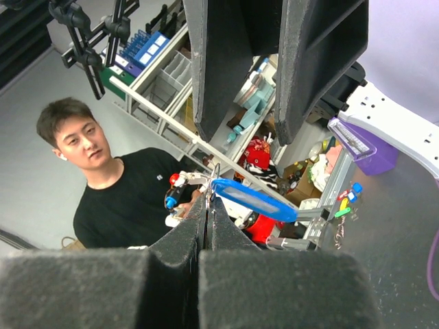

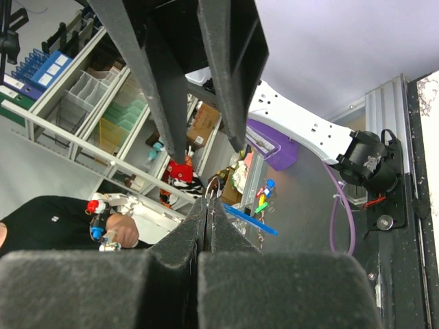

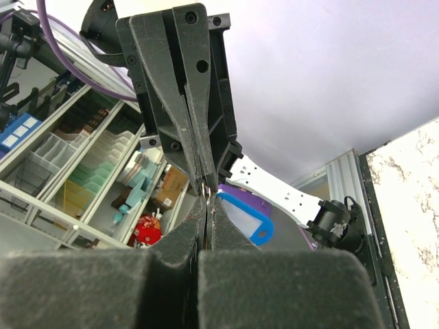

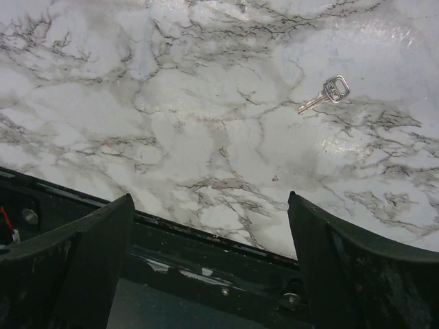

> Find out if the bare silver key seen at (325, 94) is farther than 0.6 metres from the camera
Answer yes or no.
no
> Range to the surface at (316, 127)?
approx. 0.29 metres
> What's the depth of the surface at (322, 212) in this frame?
approx. 0.11 metres
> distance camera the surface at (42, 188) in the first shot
approx. 2.21 metres
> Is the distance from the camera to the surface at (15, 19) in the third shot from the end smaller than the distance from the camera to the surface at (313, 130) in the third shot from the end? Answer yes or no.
no
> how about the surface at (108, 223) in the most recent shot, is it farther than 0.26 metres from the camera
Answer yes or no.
no
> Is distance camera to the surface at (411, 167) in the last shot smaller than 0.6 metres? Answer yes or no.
yes
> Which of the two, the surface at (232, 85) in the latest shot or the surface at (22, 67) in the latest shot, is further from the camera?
the surface at (22, 67) in the latest shot
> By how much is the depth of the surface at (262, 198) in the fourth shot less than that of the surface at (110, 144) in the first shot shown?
2.05 metres
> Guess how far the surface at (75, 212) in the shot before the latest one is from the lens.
approx. 1.91 metres
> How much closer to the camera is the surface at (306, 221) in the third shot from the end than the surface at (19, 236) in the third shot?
1.32 metres
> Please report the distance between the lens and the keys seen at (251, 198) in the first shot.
approx. 0.14 metres
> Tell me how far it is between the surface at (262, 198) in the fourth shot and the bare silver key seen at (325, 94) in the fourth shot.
approx. 0.14 metres
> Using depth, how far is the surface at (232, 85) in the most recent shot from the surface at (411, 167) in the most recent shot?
approx. 0.21 metres
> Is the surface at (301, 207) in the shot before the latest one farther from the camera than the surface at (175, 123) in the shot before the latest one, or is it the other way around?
the surface at (301, 207) in the shot before the latest one
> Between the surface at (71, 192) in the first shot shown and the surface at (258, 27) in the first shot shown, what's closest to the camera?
the surface at (258, 27) in the first shot shown
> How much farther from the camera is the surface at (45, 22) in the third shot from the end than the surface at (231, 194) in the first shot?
2.10 metres
